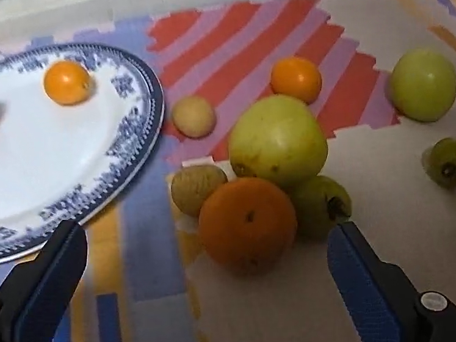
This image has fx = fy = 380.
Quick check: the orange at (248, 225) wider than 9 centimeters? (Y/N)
N
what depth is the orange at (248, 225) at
143 millimeters
